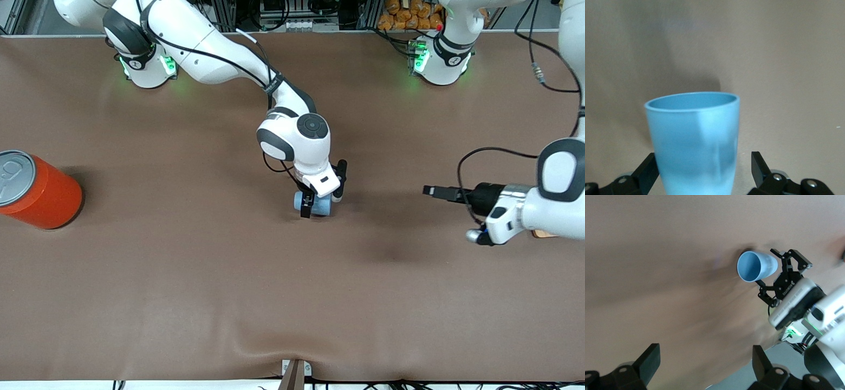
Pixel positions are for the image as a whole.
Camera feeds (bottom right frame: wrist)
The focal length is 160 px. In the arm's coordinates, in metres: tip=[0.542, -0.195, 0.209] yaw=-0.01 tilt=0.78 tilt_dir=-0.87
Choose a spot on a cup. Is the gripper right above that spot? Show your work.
Cup: pixel (755, 266)
Going straight down, the gripper lands at: (651, 272)
Gap right in the picture ≈ 0.274 m
Gap up in the picture ≈ -0.062 m (measured parallel to the ground, though from here the point appears above the landing spot)
Picture right, in the arm's axes = (cos(yaw), sin(yaw)) = (cos(-0.01), sin(-0.01)) = (1.000, -0.010)
Picture up, in the arm's axes = (-sin(yaw), cos(yaw)) = (0.010, 1.000)
Move = gap right × picture right + gap up × picture up = 0.274 × (1.000, -0.010) + (-0.062) × (0.010, 1.000) = (0.273, -0.065) m
Target = tip + move = (0.542, -0.195) + (0.273, -0.065) = (0.815, -0.260) m
Distance to move = √(0.273² + (-0.065)²) = 0.281 m
Lined up (within 0.02 m)? 0.281 ≥ 0.02, so no
